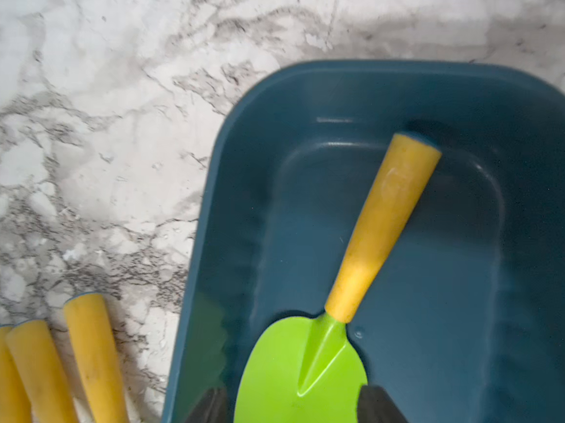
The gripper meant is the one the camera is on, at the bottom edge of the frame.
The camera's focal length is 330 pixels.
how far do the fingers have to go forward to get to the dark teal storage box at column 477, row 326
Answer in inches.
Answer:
3 inches
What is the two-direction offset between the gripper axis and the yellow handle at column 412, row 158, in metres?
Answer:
Right 0.06 metres and up 0.04 metres
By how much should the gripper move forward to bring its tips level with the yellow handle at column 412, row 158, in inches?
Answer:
4 inches
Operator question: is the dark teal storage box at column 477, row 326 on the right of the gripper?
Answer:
Yes
